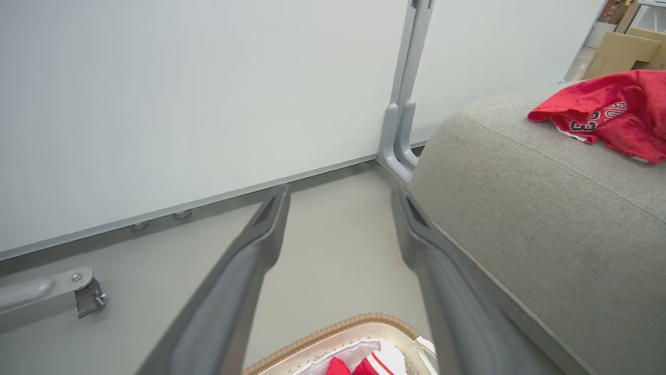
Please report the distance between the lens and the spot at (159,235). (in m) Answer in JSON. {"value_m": 0.585}
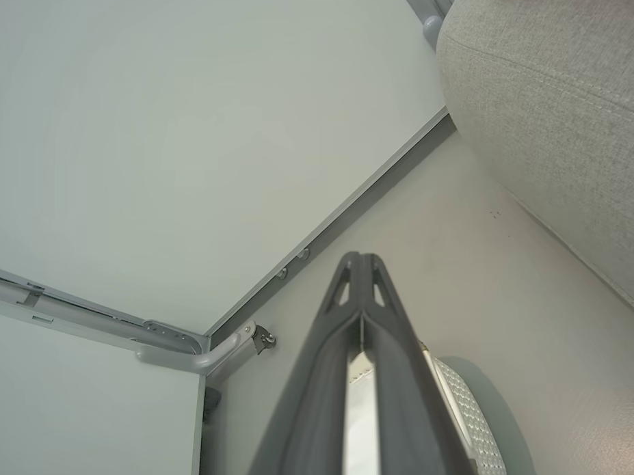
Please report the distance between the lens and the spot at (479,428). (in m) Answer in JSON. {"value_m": 0.350}
